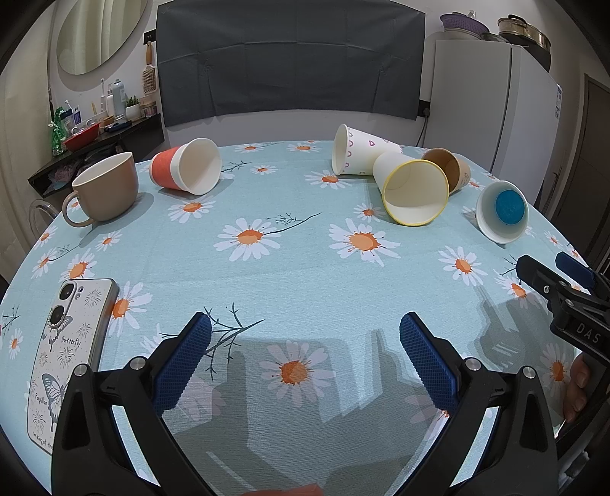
Depth reading at the brown cup at (450, 169)? In mm, please. A rough figure will do. About 282 millimeters.
Estimate the distance between the camera and the daisy tablecloth at (297, 274). In mm, please. A rough figure will do. About 180 millimeters.
Work out how far the yellow-rimmed cup at (413, 190) is from the camera's viewpoint. In mm, please. A rough figure will do. About 241 millimeters.
How far from the heart-print cup at (360, 155) is the brown cup at (450, 169)? In mm, please. A rough figure will do. About 141 millimeters.
Estimate the camera's range to the heart-print cup at (360, 155). In mm, please. A rough figure will do. About 285 millimeters.
Estimate the distance between the camera and point (297, 377). In mm, please. A rough figure will do. About 119 millimeters.
Of the two, point (132, 355) and point (277, 208), which one is farther back? Point (277, 208).
For this image, determine the depth of point (371, 84). In mm, please. A rough figure will do. About 814 millimeters.
